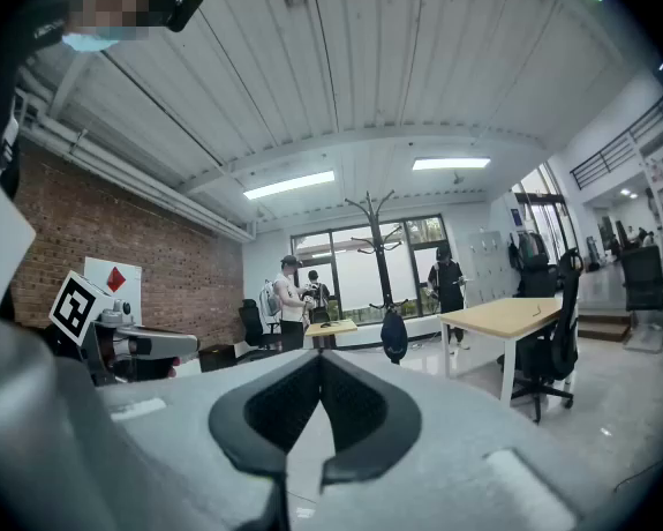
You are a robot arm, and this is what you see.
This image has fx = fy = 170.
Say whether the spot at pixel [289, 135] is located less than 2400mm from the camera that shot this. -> Yes.
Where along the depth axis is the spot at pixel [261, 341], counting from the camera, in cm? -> Approximately 271.3cm.
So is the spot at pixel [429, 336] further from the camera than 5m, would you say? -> No.
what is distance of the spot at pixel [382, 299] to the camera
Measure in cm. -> I'd estimate 364.2cm.
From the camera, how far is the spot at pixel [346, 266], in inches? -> The camera is 148.8in from the spot at pixel [346, 266].
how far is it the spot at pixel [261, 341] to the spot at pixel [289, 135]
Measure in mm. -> roughly 3051mm
